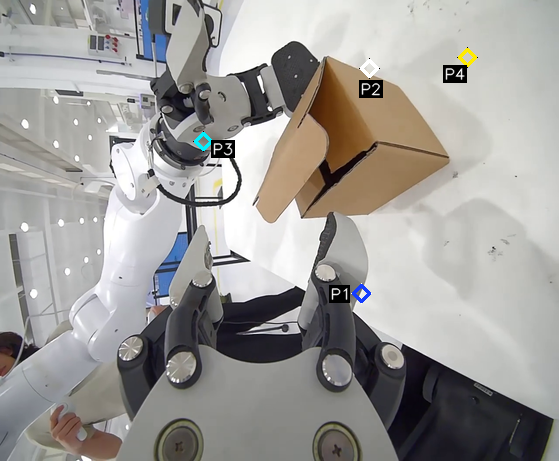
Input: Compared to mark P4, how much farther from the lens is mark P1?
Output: Looks like 0.095 metres.
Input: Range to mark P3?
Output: Roughly 0.201 metres from the viewpoint.
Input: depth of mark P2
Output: I'd say 0.195 metres.
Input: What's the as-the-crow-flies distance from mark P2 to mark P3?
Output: approx 0.179 metres
